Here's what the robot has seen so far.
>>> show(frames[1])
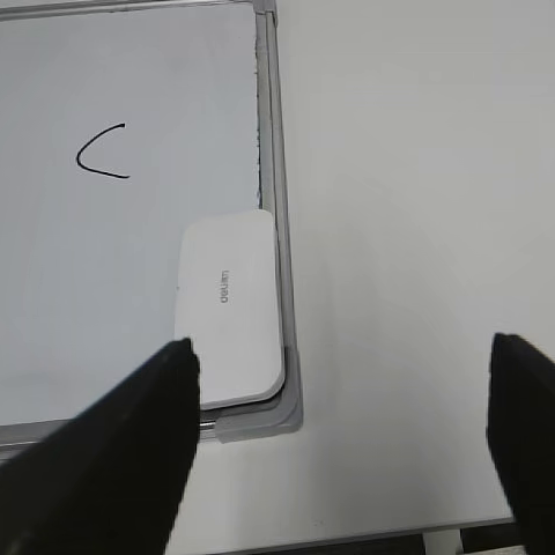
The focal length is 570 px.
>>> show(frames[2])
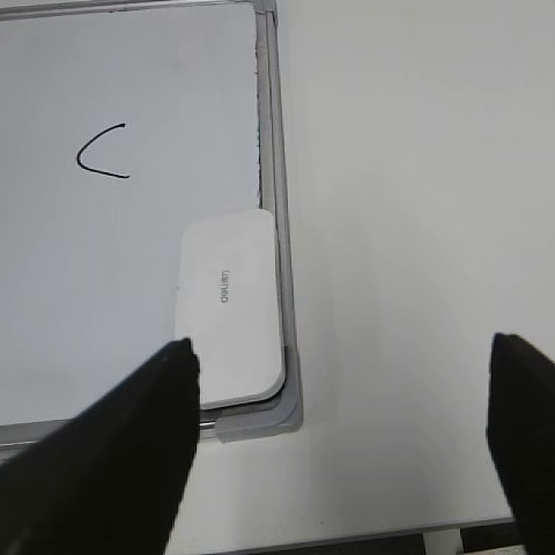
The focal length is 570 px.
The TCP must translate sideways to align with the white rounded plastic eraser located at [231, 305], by 0.062 m left.
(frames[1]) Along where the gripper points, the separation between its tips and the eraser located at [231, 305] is 0.194 m.
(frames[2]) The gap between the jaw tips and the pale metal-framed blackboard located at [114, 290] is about 0.301 m.
